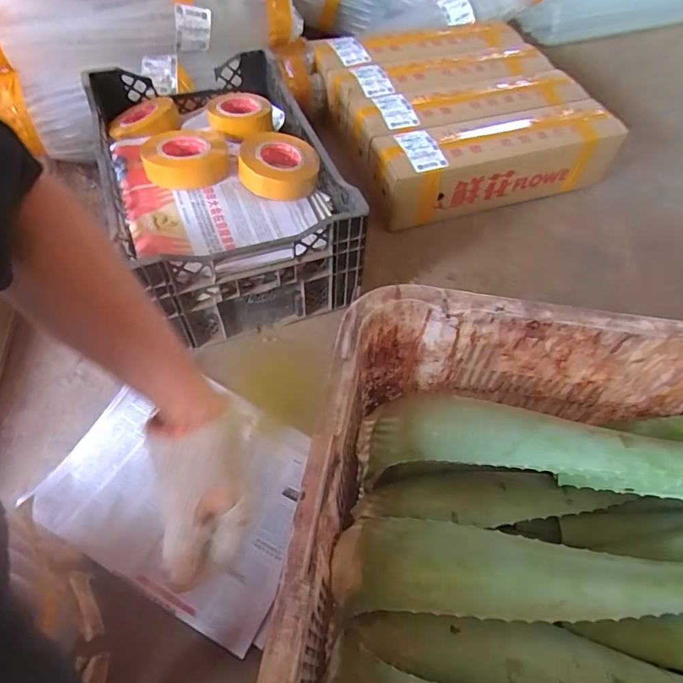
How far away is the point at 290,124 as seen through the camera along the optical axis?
3.302 feet

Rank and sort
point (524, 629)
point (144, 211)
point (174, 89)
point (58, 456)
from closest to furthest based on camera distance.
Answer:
point (524, 629), point (58, 456), point (144, 211), point (174, 89)

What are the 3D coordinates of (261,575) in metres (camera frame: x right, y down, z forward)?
(-0.111, 0.326, 0.638)

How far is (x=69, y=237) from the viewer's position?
0.315m

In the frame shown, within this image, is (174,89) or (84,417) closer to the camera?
(84,417)

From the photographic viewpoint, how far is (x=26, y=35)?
1.053 metres

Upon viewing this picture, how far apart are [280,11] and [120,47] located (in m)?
0.380

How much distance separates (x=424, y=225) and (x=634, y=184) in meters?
0.624

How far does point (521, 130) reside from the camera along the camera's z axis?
1080 mm

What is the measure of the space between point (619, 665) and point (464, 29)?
1554 mm

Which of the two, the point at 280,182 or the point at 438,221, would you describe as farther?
the point at 438,221

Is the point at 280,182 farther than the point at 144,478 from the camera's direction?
Yes

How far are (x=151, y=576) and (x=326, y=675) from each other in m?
0.316

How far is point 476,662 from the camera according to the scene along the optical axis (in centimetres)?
42.4

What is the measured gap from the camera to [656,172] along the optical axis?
48.83 inches

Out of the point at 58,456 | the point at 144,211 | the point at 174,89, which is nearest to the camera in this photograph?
the point at 58,456

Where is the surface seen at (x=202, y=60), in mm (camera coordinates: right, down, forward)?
(-323, -653, 1090)

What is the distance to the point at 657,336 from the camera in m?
0.467

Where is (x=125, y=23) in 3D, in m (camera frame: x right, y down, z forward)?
(-0.482, -0.709, 1.048)

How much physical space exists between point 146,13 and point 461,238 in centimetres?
86.9

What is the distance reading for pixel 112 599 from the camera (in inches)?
24.15

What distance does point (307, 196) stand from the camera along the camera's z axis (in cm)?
86.9

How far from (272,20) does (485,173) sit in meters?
0.619
